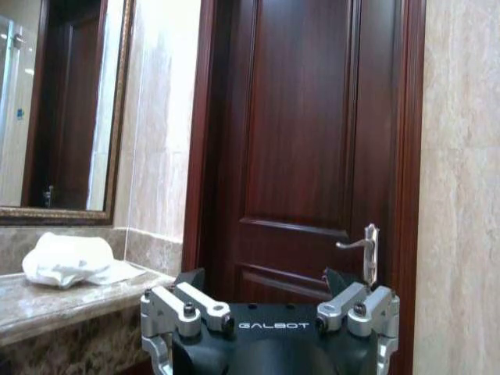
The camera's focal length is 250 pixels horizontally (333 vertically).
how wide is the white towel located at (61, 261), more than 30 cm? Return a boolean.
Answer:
False
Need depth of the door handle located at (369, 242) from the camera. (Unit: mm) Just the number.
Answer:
812
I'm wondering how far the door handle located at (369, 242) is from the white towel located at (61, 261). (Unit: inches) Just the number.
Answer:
38.9
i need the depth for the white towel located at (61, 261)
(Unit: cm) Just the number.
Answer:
80.4
